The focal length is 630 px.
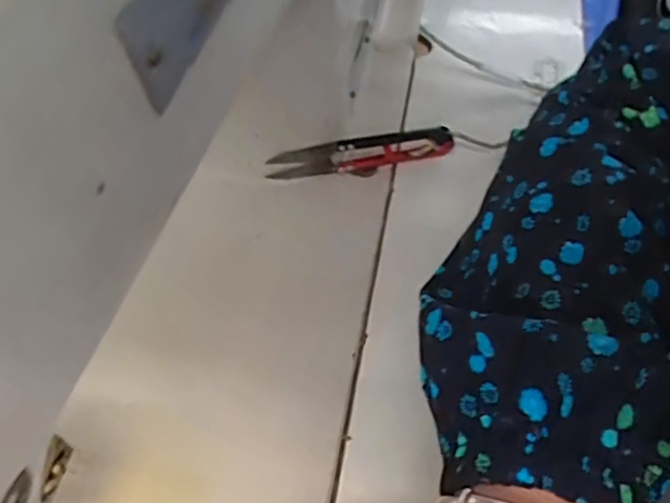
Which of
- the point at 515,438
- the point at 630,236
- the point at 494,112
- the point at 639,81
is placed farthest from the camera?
the point at 494,112

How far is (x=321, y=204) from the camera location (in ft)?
1.177

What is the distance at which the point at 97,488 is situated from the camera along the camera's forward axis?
265mm

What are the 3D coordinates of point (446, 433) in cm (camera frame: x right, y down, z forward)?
(4.1, 6.8, 23.5)

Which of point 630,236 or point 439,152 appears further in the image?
point 439,152

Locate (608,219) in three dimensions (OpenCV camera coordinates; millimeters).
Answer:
(107, -12, 249)

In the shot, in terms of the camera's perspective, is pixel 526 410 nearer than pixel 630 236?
Yes

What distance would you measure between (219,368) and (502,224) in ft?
0.495

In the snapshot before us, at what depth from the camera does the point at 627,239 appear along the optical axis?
0.816 feet

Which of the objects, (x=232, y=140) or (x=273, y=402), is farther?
(x=232, y=140)

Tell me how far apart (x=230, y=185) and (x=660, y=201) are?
0.213m

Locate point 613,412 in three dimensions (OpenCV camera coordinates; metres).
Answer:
(0.094, 0.054, 0.215)

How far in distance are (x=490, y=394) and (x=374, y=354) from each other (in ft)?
0.264

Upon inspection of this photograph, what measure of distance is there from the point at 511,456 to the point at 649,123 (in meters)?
0.155

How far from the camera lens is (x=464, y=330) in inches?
9.24

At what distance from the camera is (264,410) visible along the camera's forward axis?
294mm

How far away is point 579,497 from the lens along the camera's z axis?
7.89 inches

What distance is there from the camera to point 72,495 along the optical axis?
262mm

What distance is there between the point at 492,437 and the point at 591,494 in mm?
35

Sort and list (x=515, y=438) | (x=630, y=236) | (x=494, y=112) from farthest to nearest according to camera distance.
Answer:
(x=494, y=112), (x=630, y=236), (x=515, y=438)

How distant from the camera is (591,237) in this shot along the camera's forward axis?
24.7 centimetres

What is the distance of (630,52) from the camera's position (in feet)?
0.959

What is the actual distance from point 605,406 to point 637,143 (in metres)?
0.117
